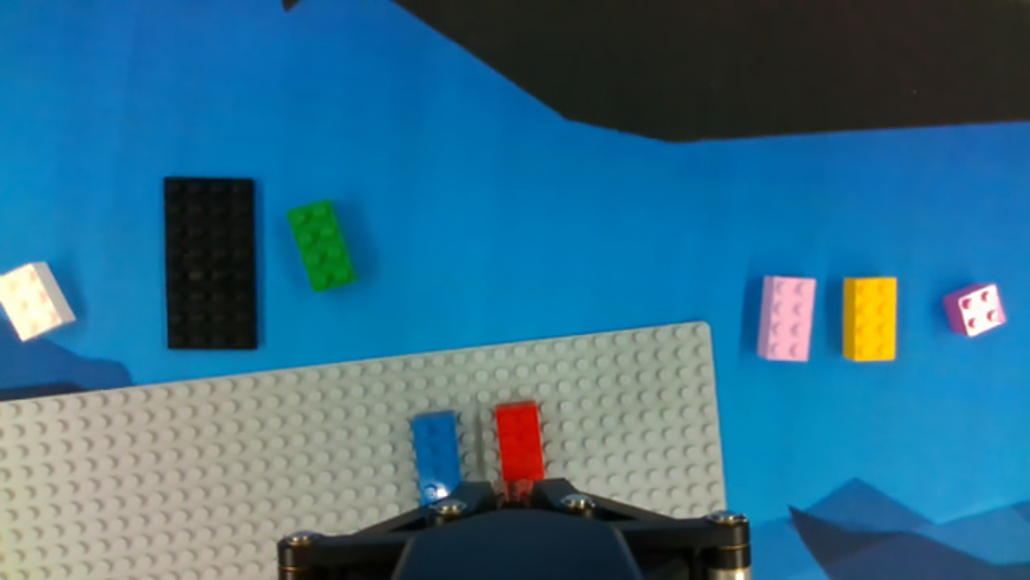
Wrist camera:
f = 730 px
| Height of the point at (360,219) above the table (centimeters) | 0.0 |
